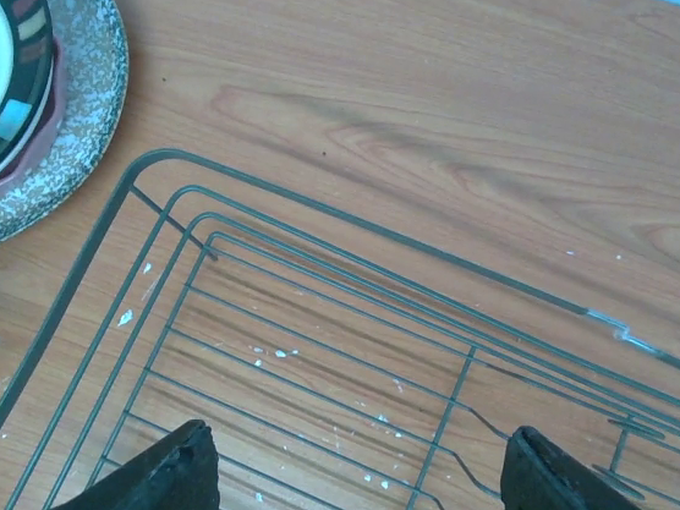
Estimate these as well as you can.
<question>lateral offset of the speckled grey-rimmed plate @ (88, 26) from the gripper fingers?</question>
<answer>Left: 209 millimeters.</answer>
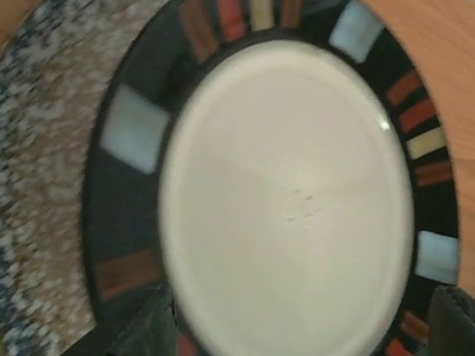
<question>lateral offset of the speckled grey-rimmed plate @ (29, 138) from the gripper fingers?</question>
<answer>Left: 108 millimeters.</answer>
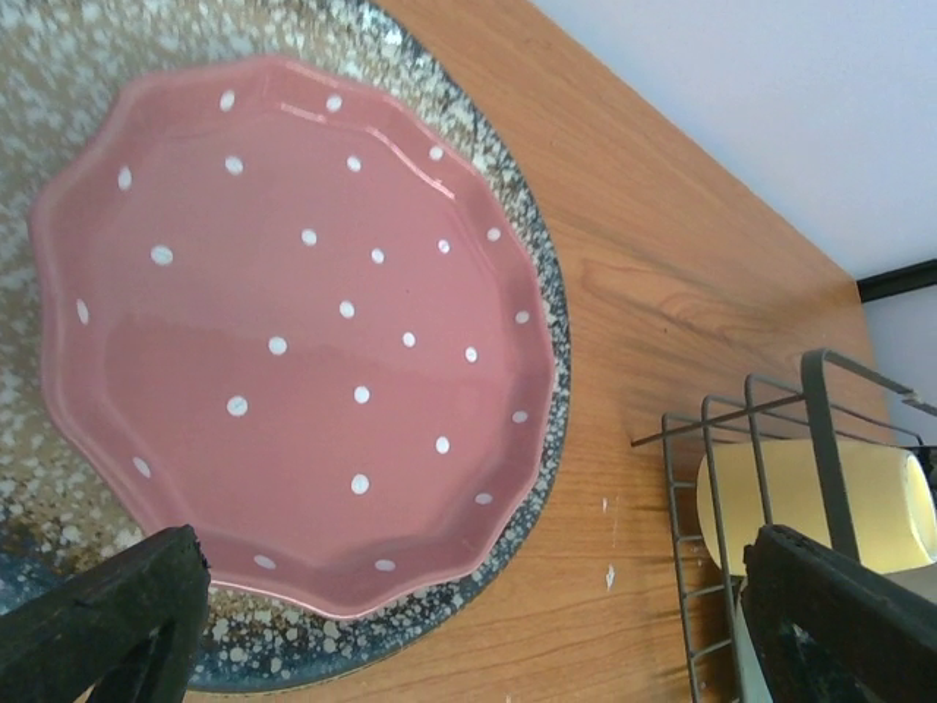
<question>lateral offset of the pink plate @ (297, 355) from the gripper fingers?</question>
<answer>Left: 60 millimeters.</answer>
